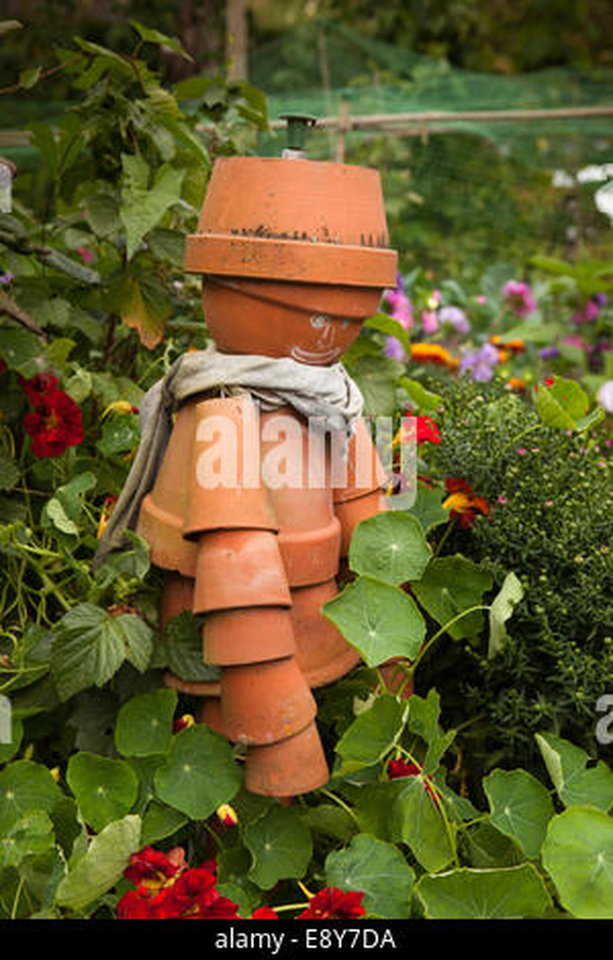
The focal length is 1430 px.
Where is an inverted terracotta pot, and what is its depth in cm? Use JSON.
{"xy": [293, 223], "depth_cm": 128.4}
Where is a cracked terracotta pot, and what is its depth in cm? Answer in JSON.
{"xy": [225, 470], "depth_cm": 128.6}
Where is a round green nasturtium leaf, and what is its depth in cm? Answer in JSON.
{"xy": [485, 893], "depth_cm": 123.3}
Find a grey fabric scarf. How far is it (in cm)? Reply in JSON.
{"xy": [231, 376], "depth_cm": 132.9}
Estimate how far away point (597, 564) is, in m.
1.444
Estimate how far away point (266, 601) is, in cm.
124.7
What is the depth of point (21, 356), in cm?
156.2
